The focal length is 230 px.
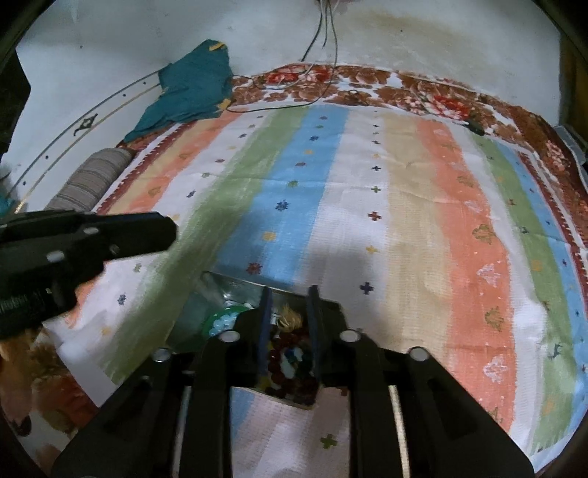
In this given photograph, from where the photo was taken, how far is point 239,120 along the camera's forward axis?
24.15 inches

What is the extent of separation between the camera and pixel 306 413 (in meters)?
0.17

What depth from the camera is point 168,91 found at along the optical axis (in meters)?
0.70

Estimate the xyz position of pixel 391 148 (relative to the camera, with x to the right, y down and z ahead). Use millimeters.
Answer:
(211, -199, 427)

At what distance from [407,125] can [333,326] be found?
2.000 ft

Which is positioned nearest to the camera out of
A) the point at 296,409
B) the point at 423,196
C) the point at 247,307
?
the point at 296,409

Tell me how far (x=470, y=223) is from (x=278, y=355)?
1.119 ft

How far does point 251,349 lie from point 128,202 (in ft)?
1.76

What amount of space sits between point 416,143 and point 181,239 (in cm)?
52.6

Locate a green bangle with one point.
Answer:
[221, 322]

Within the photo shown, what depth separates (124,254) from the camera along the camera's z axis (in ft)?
0.26

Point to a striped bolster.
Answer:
(92, 177)

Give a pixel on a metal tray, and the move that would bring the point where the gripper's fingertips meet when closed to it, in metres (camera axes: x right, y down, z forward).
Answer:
(221,291), offset (-0.082, 0.020, 0.110)

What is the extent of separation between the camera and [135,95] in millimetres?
741

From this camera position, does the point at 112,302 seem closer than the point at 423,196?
Yes

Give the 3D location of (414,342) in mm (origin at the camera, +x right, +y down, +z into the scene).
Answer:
(129, 109, 199)

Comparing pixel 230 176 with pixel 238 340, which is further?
pixel 230 176

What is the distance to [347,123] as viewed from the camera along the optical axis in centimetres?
51.7

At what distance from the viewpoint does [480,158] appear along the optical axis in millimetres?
391

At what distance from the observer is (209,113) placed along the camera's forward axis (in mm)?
690
